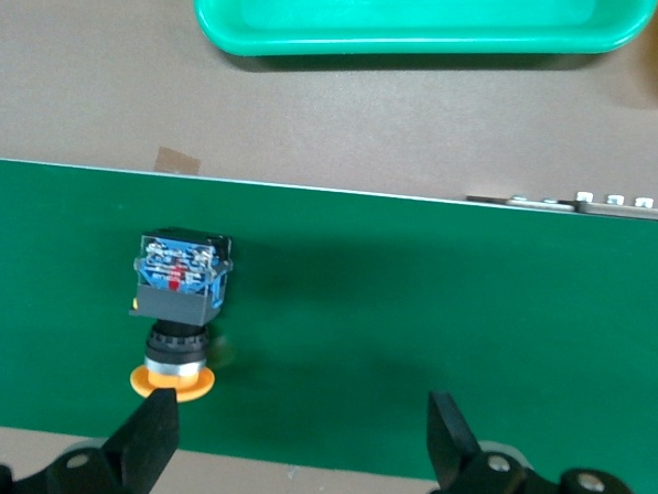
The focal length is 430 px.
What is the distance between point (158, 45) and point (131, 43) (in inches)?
0.70

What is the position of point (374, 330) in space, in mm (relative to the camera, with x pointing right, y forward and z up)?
(23, 218, -43)

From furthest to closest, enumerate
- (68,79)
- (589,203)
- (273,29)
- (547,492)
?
(68,79)
(273,29)
(589,203)
(547,492)

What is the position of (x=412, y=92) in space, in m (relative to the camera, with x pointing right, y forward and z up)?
(0.052, 0.263, 0.096)

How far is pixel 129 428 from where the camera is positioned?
122 mm

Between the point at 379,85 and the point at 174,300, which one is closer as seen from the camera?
the point at 174,300

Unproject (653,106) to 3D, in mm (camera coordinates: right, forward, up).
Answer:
(195, 252, 85)

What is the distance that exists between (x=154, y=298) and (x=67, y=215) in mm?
70

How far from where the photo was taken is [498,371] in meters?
0.22

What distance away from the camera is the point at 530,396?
217mm

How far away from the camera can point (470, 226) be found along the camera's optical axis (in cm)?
20.6

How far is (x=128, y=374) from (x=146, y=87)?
179 mm

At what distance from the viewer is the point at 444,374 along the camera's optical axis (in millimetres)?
219

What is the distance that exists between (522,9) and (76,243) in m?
0.28

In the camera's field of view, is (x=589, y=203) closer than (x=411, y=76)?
Yes

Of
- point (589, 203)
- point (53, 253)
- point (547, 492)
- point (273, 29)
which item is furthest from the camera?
point (273, 29)

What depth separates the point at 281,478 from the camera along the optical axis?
1.031ft

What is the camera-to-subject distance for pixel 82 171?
0.22 meters

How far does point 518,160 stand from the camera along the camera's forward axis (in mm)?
264

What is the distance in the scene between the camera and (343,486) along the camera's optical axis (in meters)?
0.31

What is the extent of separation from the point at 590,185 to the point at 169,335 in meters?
0.26

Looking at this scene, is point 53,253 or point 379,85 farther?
point 379,85

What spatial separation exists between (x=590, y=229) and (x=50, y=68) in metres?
0.34
